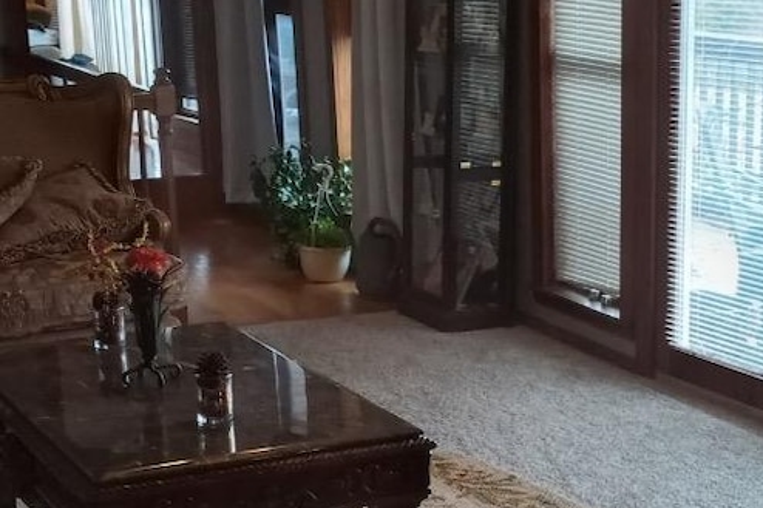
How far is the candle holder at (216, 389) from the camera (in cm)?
375.0
